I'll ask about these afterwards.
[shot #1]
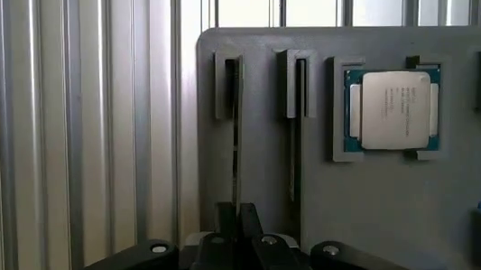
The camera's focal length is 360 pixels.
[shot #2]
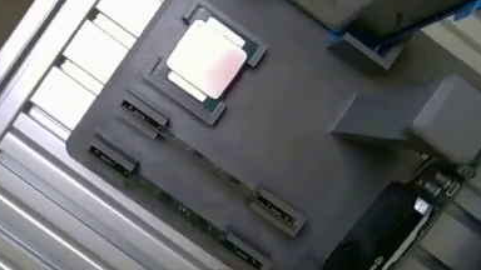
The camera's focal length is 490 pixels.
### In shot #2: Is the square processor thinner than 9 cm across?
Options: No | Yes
Yes

